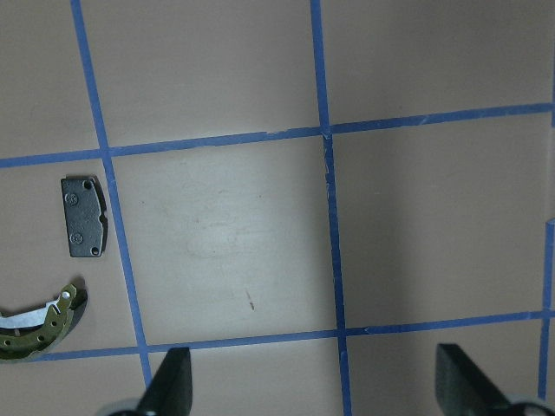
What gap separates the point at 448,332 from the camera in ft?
1.571

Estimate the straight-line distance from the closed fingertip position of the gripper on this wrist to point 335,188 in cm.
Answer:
29.8

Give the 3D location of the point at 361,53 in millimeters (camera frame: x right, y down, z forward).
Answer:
(83, -160, 412)

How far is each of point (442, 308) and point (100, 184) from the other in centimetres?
41.7

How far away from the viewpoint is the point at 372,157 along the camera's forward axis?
1.426ft

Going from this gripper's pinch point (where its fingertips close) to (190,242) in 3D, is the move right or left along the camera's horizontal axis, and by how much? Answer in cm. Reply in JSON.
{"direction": "left", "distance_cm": 11.4}

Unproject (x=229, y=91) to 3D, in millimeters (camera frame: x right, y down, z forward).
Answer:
(-53, -124, 421)

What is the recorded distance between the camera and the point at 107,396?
50.4cm

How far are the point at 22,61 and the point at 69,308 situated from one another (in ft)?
0.888

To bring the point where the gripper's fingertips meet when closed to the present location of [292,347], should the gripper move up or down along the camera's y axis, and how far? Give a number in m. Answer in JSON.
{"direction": "down", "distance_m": 0.110}

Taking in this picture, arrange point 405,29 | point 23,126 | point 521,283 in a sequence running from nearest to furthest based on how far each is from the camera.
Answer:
point 405,29, point 23,126, point 521,283

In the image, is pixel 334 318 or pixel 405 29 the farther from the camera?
pixel 334 318

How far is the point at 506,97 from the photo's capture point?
0.419 m

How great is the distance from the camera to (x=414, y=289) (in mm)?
467

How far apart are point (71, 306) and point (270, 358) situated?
239 millimetres

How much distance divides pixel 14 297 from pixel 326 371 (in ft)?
1.261

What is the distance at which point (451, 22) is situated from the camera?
404 millimetres

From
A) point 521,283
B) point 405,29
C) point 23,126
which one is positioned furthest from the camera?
point 521,283

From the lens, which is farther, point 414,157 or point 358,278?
point 358,278

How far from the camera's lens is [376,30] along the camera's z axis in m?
0.407

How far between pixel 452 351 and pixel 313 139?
12.62 inches

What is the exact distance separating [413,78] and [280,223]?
0.207 meters

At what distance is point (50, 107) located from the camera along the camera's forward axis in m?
0.428

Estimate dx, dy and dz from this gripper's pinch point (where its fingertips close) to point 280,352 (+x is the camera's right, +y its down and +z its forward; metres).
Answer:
(-0.012, 0.116, 0.327)

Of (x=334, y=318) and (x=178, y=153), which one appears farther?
(x=334, y=318)

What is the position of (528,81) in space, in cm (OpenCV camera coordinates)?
(25.8, -13.3, 41.5)

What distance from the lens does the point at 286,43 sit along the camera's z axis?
411 millimetres
